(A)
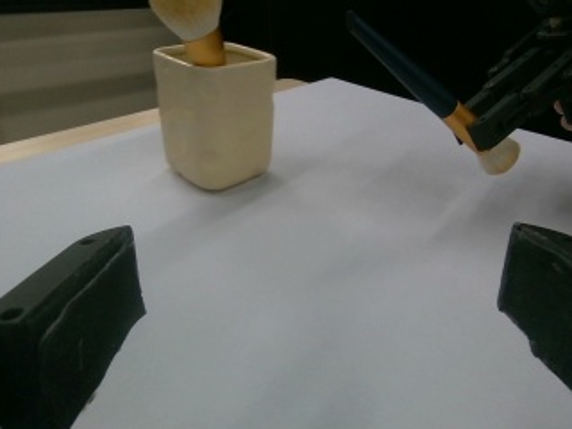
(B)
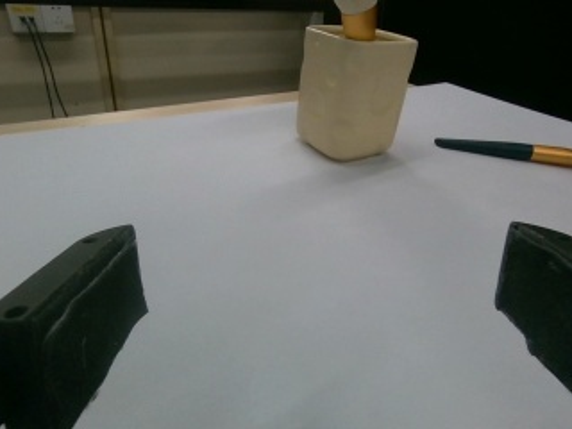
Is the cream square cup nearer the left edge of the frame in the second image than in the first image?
no
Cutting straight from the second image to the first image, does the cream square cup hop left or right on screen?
left
